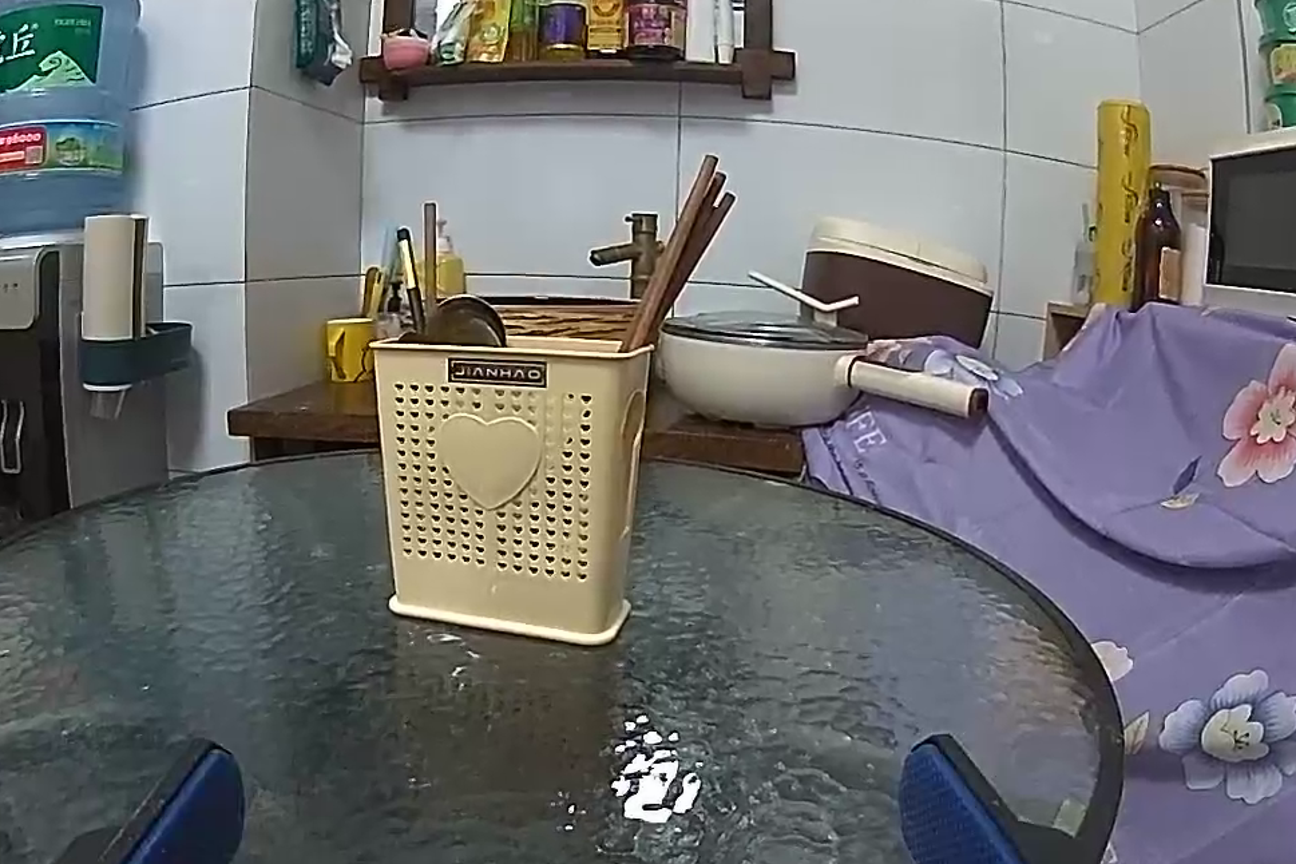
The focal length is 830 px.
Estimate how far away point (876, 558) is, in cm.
58.4
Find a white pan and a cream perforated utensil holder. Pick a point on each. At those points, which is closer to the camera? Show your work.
White pan: at (765, 368), depth ≈ 97.9 cm
Cream perforated utensil holder: at (512, 454), depth ≈ 42.0 cm
Depths: 42.0 < 97.9
Closer to the camera: cream perforated utensil holder
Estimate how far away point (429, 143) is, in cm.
141.6
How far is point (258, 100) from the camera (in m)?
1.076
